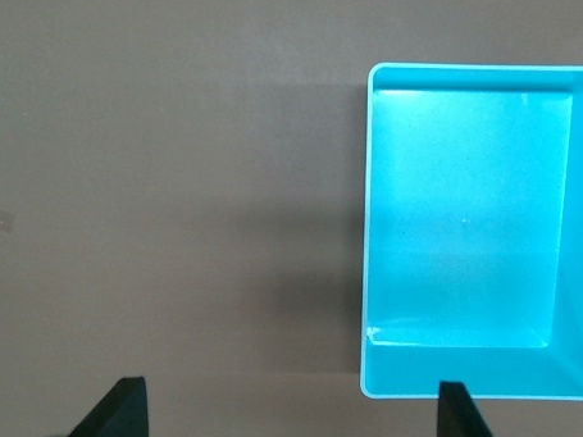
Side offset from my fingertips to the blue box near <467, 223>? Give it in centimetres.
right 16.9 cm

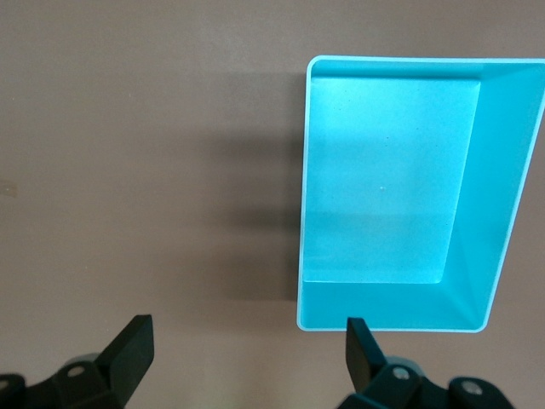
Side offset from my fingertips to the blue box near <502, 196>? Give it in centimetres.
right 27.9 cm

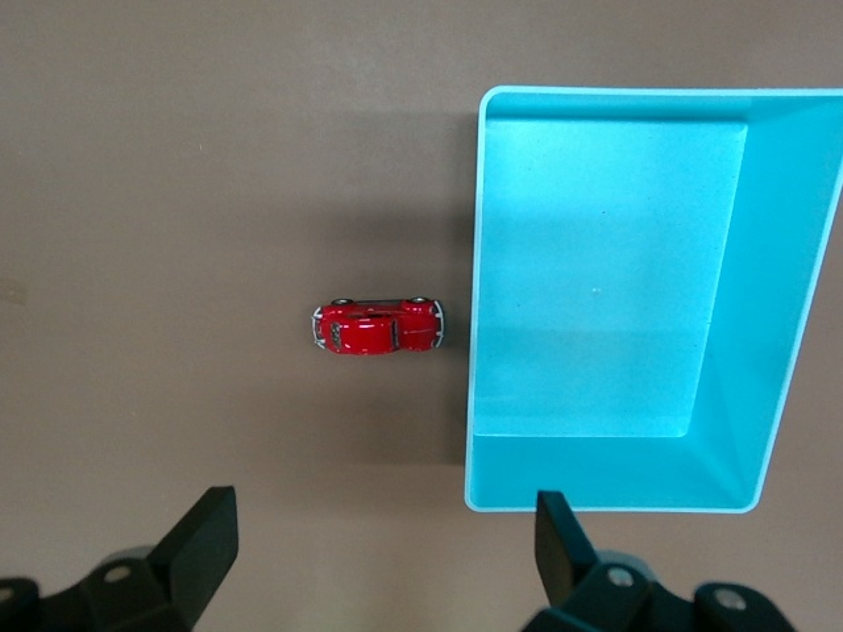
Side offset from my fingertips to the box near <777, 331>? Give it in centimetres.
right 28.3 cm

